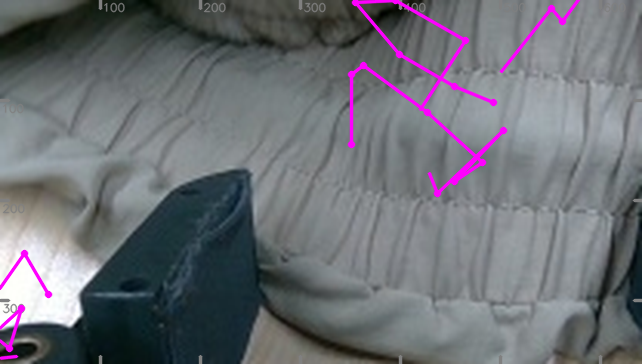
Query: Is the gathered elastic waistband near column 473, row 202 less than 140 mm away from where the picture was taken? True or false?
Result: true
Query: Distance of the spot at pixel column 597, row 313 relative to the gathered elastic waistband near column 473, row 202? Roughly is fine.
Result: 25 mm
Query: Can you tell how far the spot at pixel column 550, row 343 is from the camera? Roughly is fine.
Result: 92 mm
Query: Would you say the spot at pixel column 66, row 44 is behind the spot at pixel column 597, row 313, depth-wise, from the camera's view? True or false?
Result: true
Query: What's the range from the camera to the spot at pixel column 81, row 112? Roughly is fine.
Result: 118 mm
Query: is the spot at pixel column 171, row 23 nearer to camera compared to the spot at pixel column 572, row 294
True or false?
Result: false
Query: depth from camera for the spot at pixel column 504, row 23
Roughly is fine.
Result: 108 mm
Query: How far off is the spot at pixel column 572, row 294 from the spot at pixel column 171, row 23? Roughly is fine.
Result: 85 mm
